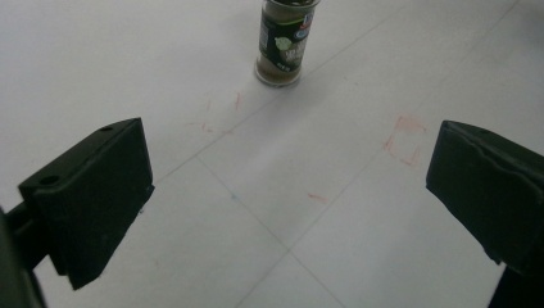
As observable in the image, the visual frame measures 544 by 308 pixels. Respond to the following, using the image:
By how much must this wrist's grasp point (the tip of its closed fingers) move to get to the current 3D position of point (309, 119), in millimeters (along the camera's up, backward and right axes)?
(23, -120, 26)

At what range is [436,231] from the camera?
0.621 feet

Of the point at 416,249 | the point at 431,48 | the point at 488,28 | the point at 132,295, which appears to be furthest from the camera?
the point at 488,28

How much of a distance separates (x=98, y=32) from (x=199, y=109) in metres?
0.13

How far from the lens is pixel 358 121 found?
23.2 centimetres

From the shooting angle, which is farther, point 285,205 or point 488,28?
point 488,28

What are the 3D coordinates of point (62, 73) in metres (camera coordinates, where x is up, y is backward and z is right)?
(0.066, -0.226, -0.172)

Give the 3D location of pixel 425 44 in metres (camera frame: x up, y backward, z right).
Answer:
(0.119, -0.298, 0.165)

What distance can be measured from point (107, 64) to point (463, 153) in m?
0.26

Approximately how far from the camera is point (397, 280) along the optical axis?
0.17 meters

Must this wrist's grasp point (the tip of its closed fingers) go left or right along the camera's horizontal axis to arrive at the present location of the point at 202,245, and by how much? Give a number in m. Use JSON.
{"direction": "left", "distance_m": 0.047}

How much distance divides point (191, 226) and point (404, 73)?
0.780ft

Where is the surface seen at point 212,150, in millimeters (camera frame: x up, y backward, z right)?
(3, -203, -44)

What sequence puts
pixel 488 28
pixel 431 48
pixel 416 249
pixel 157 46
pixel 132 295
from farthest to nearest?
pixel 488 28 > pixel 431 48 > pixel 157 46 > pixel 416 249 > pixel 132 295

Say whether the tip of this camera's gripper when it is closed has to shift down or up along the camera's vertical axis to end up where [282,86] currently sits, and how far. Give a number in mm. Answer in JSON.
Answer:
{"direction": "up", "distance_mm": 54}

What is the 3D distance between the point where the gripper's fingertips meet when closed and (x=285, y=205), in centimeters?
8.9

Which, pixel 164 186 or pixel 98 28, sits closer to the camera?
pixel 164 186

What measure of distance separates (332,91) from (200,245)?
16.7 centimetres

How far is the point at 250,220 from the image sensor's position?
180 mm

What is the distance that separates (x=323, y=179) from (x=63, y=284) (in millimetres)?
168

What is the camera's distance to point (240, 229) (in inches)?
6.92

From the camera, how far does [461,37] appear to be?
31.2 cm

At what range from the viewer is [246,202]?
186 mm

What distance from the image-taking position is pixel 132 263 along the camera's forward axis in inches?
6.25

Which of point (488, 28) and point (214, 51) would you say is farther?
point (488, 28)

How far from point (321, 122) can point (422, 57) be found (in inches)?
5.90

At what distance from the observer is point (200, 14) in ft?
0.93
